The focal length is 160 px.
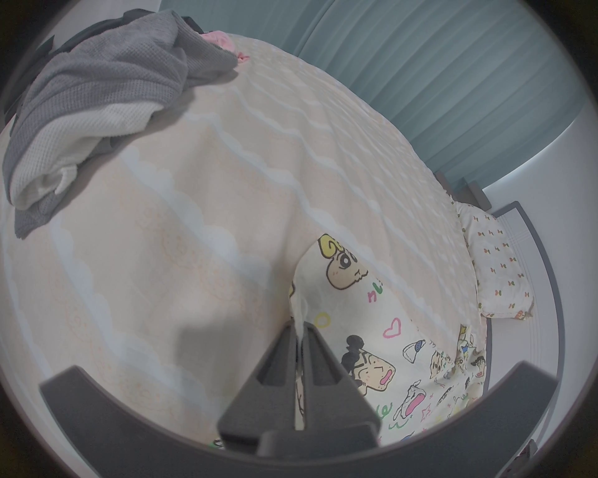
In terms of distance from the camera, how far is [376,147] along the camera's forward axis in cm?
32.2

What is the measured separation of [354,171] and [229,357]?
23.2 centimetres

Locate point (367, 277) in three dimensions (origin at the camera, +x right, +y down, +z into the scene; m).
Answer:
(0.051, 0.028, 0.113)

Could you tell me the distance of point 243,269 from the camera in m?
0.090

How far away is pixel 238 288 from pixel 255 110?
8.11 inches

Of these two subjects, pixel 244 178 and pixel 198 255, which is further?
pixel 244 178

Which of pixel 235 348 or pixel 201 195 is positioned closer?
pixel 235 348

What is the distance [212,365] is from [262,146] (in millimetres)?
173

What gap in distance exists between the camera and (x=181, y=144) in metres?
0.100

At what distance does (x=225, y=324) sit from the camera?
0.244ft

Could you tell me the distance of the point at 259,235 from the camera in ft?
0.340

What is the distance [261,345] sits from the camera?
0.255 feet

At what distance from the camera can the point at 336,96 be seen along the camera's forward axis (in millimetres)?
406

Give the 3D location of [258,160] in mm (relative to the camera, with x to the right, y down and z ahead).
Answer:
(-35, -69, 131)

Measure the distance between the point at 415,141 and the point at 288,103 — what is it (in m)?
1.187

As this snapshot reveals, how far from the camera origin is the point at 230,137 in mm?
128

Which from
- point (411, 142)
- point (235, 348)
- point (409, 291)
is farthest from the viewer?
point (411, 142)

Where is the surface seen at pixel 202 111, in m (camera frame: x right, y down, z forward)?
(-0.099, -0.133, 0.126)

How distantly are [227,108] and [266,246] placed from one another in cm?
16.9

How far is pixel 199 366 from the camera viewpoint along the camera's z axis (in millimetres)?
60

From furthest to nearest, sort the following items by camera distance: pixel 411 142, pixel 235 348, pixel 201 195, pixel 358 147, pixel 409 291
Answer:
pixel 411 142, pixel 358 147, pixel 409 291, pixel 201 195, pixel 235 348

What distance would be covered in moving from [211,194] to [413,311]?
0.225 m

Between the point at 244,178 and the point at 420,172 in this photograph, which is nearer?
the point at 244,178
